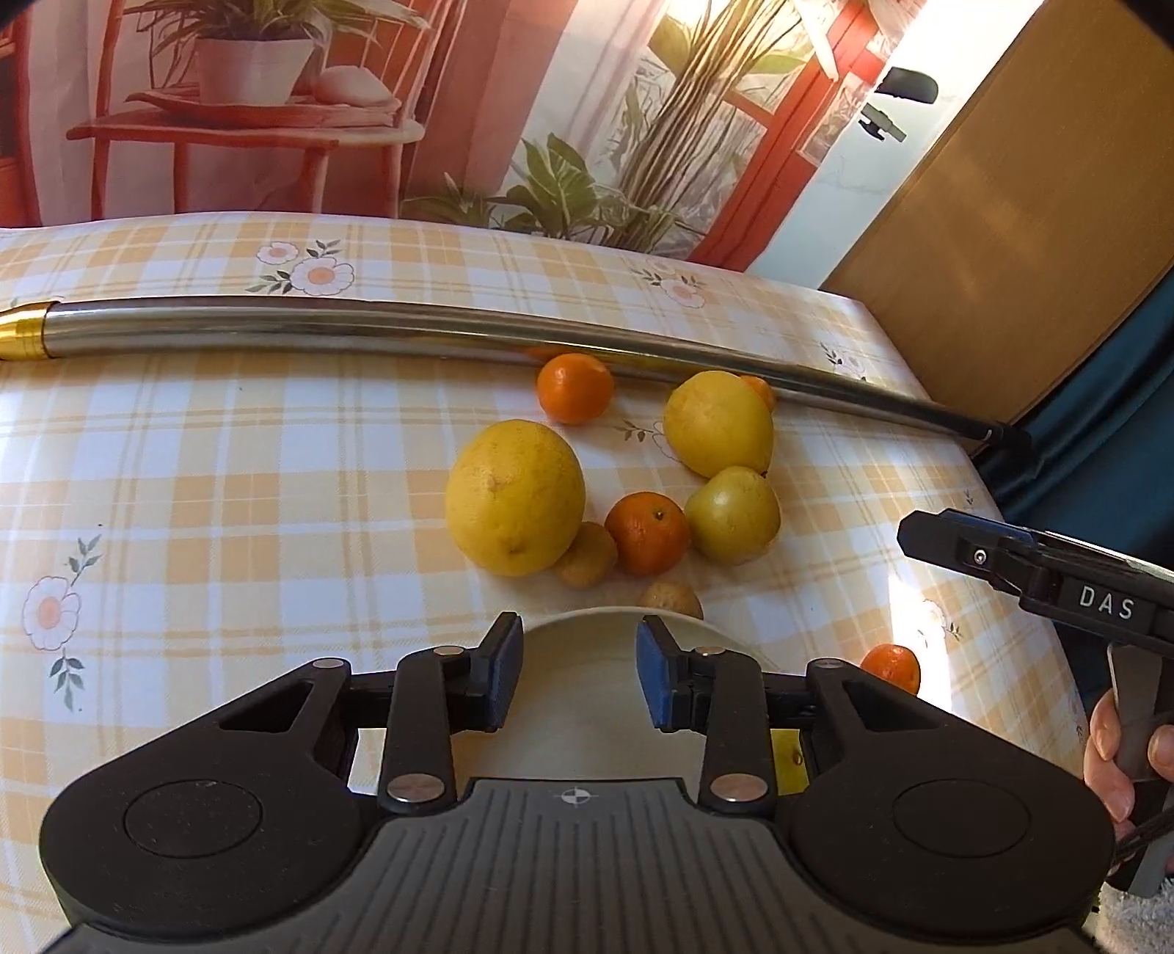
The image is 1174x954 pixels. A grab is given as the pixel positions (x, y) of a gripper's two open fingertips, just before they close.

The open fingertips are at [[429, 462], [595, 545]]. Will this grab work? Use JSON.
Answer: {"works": true}

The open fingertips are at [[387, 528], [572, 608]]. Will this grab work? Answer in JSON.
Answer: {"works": false, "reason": "slips"}

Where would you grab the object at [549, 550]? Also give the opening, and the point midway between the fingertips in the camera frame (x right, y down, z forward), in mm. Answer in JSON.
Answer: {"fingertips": [[425, 468], [593, 553]], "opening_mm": 74, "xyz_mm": [-26, 5, 215]}

